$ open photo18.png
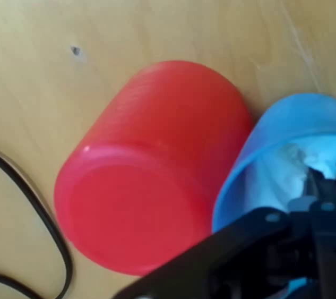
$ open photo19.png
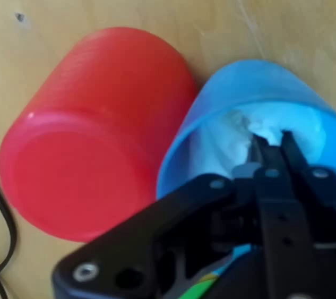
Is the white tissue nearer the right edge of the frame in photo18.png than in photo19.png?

yes

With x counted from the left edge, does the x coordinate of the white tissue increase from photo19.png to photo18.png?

yes

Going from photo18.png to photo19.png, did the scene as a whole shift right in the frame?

no

